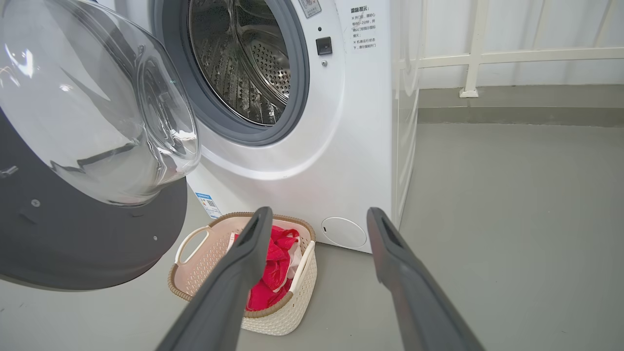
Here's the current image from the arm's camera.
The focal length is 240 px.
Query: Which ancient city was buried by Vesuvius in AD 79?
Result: Pompeii
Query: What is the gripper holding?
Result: Nothing
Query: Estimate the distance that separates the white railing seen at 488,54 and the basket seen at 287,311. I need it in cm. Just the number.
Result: 117.4
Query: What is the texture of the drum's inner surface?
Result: The metal drum is dotted with small holes.
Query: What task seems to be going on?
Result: Doing laundry
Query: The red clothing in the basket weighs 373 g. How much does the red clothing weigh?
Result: The red clothing weighs 373 g.
